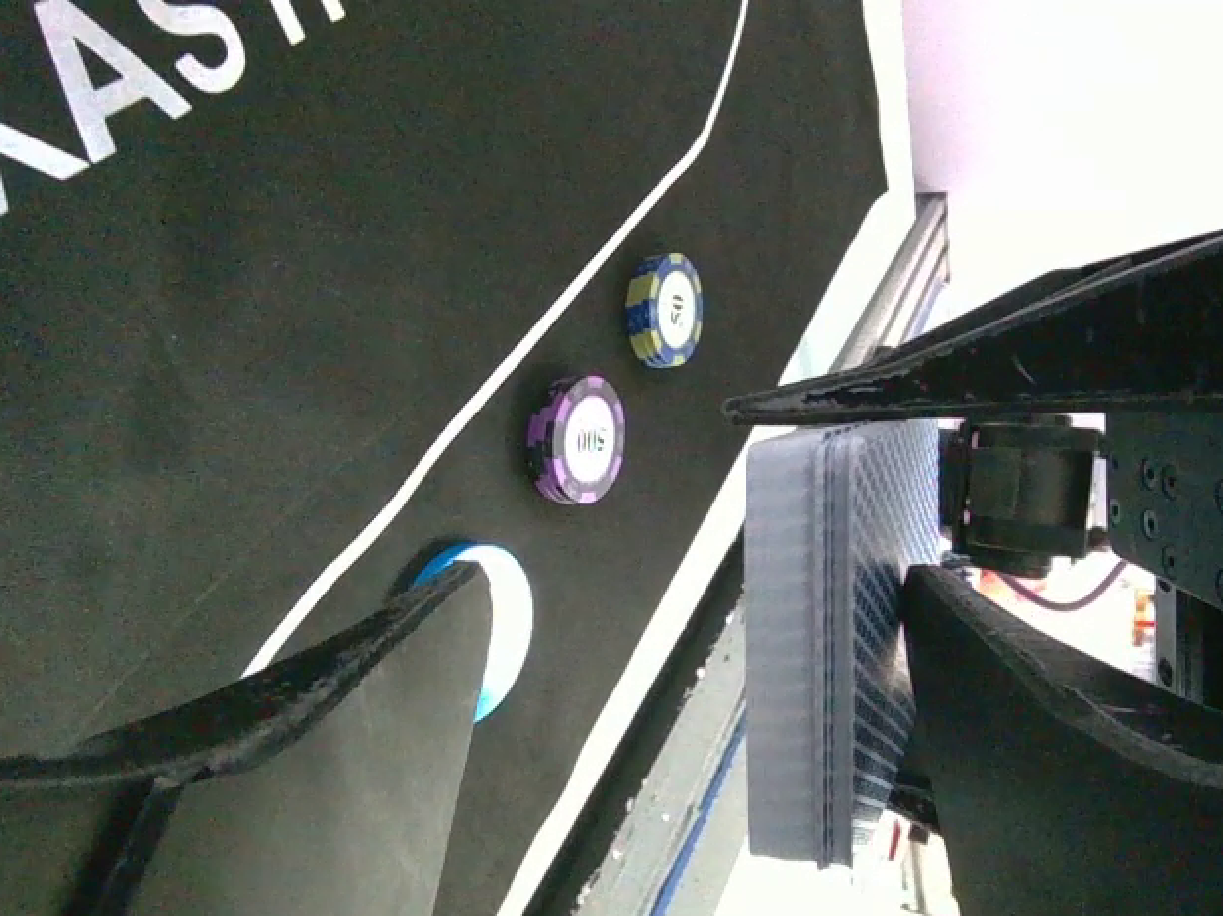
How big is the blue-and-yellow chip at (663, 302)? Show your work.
Actual span ≈ 3.9 cm
Opposite edges: (663, 256), (663, 368)
Span in pixels = 368 - 256 = 112 px
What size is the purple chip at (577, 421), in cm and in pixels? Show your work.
Actual span ≈ 3.9 cm
Opposite edges: (569, 503), (582, 377)
Span in pixels = sqrt((582 - 569)^2 + (503 - 377)^2) = 127 px
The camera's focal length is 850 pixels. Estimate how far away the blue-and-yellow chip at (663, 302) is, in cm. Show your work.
Distance = focal length * actual span / span in pixels = 850 * 3.9 / 112 = 29.6 cm
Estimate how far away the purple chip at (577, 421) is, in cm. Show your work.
Distance = focal length * actual span / span in pixels = 850 * 3.9 / 127 = 26.1 cm
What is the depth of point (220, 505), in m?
0.168
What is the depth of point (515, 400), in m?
0.247
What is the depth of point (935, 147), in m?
0.688
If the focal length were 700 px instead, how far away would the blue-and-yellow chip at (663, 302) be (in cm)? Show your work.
Distance = focal length * actual span / span in pixels = 700 * 3.9 / 112 = 24.4 cm
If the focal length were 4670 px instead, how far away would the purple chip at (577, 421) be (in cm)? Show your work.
Distance = focal length * actual span / span in pixels = 4670 * 3.9 / 127 = 143.4 cm
